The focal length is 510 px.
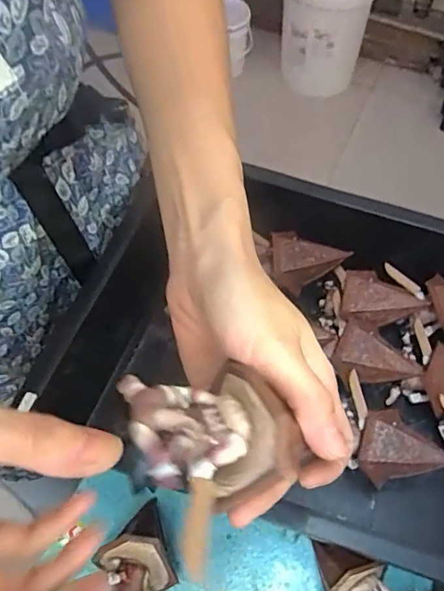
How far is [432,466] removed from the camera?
0.379m

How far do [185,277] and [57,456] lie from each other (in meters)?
0.115

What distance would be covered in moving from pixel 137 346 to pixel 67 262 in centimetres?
10.4

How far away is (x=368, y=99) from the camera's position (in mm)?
1807

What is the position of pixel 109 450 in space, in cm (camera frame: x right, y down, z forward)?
(-3.7, 5.4, 16.8)

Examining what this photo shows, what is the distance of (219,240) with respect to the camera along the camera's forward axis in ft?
0.820

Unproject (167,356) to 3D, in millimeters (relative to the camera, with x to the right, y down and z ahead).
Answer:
(-52, 66, 510)

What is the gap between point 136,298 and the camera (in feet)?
1.705

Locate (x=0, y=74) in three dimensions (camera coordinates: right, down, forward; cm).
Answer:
(-9.6, -9.3, 25.4)

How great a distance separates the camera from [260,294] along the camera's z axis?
236mm

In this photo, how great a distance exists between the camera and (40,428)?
169mm

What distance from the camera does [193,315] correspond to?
25.5 centimetres

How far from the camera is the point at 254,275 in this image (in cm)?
24.2

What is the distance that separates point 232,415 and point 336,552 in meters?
0.228

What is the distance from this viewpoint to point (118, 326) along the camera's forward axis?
509 millimetres

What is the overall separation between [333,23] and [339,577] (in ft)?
5.233

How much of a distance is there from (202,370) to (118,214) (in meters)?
0.301
